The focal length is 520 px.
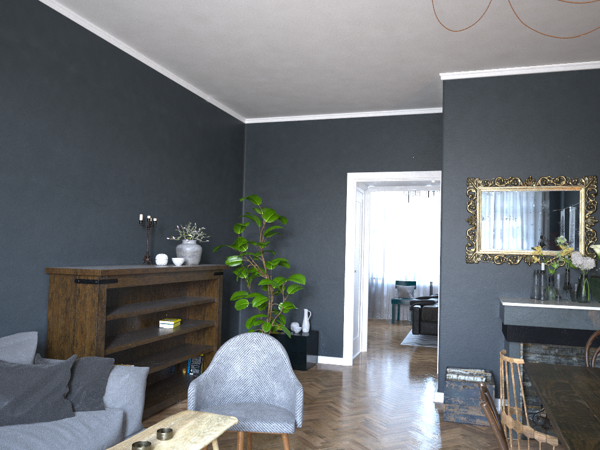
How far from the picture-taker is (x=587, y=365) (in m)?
3.05

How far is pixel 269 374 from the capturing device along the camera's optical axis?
313 centimetres

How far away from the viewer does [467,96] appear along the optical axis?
4.75m

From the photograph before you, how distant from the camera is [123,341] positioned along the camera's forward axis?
388 cm

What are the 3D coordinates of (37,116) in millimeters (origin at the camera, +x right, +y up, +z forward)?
(-1748, 780, 3463)

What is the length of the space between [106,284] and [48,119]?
1.20 meters

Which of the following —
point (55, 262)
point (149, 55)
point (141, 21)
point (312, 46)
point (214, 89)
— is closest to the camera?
point (55, 262)

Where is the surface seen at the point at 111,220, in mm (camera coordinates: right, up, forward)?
(-1523, 107, 4187)

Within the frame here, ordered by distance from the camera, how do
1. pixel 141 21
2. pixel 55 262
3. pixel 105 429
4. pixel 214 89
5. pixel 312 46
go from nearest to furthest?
pixel 105 429, pixel 55 262, pixel 141 21, pixel 312 46, pixel 214 89

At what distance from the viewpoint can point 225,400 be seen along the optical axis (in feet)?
10.2

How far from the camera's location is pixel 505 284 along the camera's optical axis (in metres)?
4.58

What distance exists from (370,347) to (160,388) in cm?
353

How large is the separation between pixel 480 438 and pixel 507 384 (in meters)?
1.55

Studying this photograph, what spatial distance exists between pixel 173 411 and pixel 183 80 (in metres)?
3.13

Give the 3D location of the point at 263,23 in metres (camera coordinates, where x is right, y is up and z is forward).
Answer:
(-0.27, 1.55, 3.83)

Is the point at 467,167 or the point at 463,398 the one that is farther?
the point at 467,167

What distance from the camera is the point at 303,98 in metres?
5.70

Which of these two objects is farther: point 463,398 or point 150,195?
point 150,195

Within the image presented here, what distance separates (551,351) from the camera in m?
4.41

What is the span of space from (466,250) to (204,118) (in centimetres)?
305

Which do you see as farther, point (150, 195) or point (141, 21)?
point (150, 195)

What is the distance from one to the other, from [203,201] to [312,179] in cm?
143

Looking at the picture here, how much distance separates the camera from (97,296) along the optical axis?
3.42m
